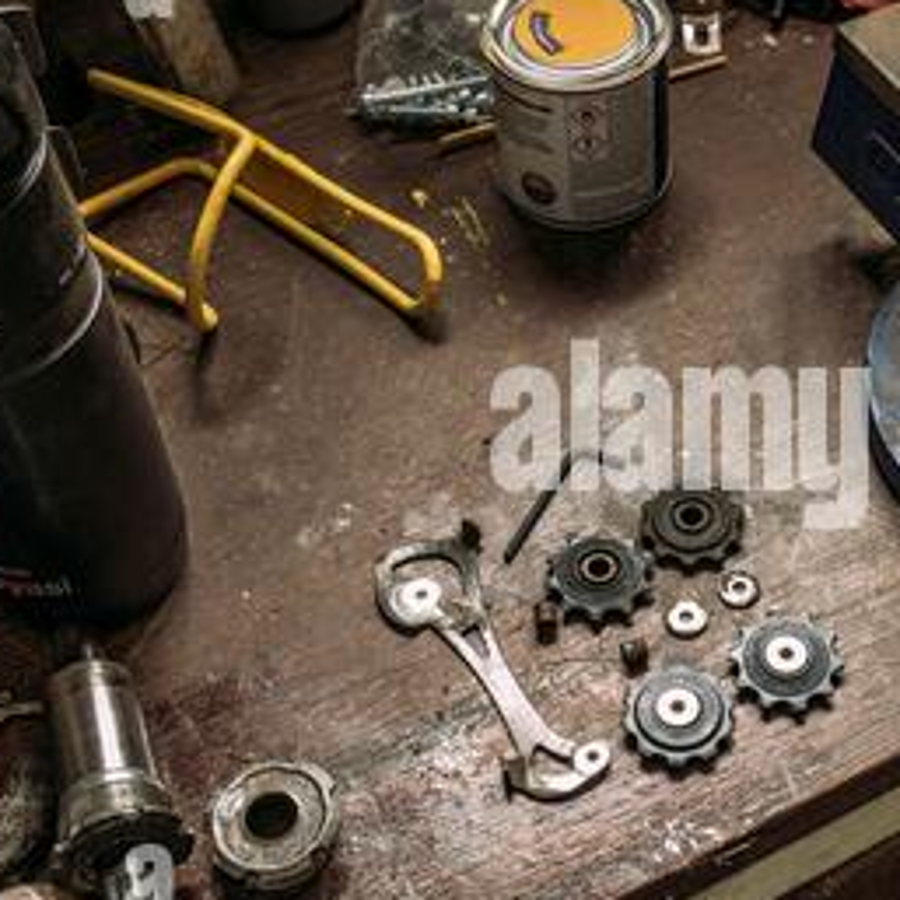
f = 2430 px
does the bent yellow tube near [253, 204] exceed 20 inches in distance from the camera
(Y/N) Y
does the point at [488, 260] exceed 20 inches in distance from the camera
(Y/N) Y
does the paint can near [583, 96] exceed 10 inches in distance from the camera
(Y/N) Y
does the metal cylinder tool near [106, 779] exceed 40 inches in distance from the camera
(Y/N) N
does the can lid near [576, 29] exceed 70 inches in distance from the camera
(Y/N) N
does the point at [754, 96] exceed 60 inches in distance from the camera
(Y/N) N
